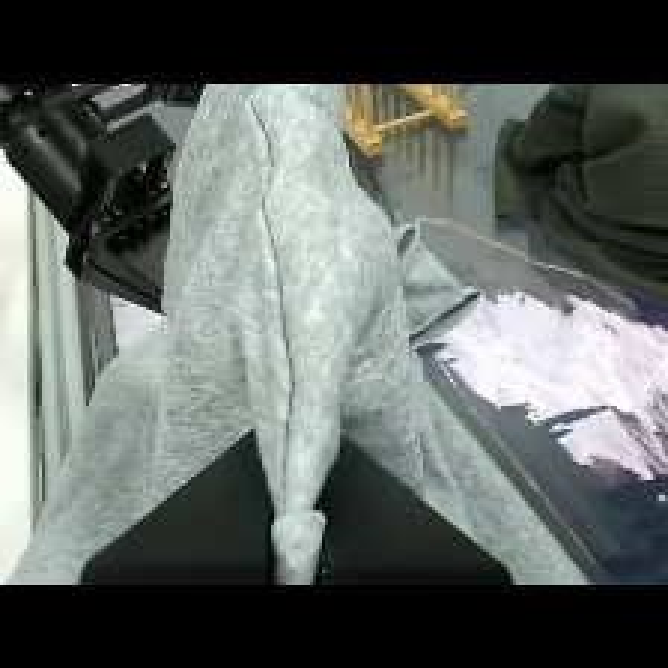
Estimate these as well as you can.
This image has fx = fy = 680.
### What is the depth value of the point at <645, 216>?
58.8 cm

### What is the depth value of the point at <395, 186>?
77.6 cm

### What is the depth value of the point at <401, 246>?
60.2 cm

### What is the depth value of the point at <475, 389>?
53.9 cm

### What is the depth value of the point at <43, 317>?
65.2 cm

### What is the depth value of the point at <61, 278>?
70.1 cm

